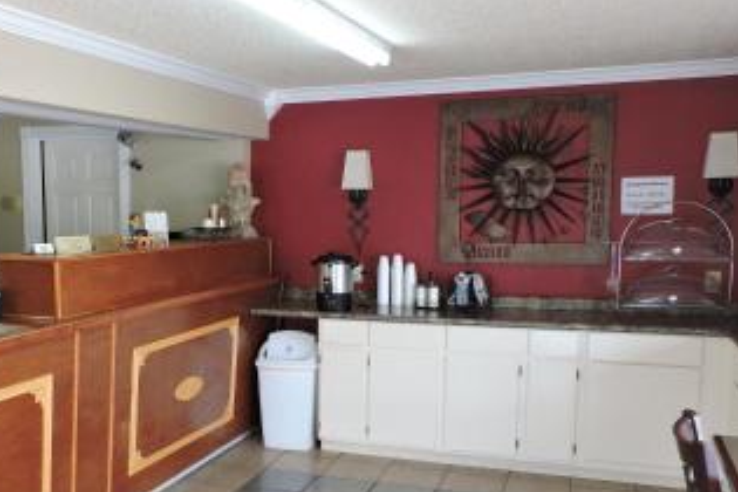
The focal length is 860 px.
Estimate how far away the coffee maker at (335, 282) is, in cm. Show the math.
Opposite edges: (335, 252), (335, 311)
True span ≈ 35.1 cm
Span in the image = 311 − 252 = 59 px
Depth = focal length × true span ÷ span in the image = 860 × 35.1 ÷ 59 = 511.6 cm
